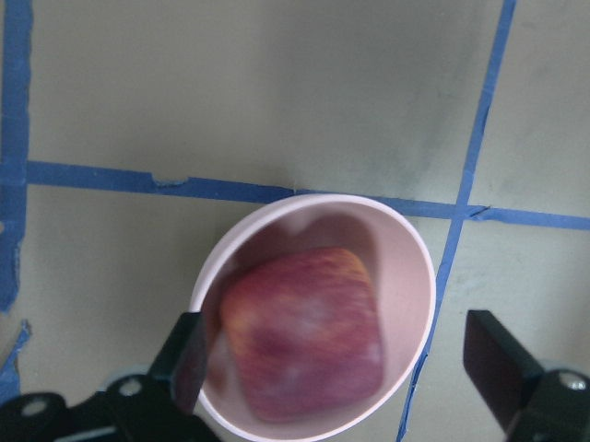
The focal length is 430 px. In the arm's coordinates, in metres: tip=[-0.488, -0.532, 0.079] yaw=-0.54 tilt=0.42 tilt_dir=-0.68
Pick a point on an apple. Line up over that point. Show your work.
Apple: pixel (300, 321)
Spot straight below the gripper: (309, 299)
Error right in the image ~ -0.004 m
Error up in the image ~ -0.008 m
Image right, in the arm's axes = (cos(yaw), sin(yaw)) = (cos(-0.54), sin(-0.54)) = (0.858, -0.514)
Image up, in the arm's axes = (-sin(yaw), cos(yaw)) = (0.514, 0.858)
Move = error right * image right + error up * image up = -0.004 * (0.858, -0.514) + (-0.008) * (0.514, 0.858) = (-0.008, -0.005) m
Target = tip + move = (-0.488, -0.532) + (-0.008, -0.005) = (-0.496, -0.537) m
Length of the move = sqrt((-0.008)**2 + (-0.005)**2) = 0.009 m
Lined up before the move (within 0.02 m)? 0.009 < 0.02, so yes
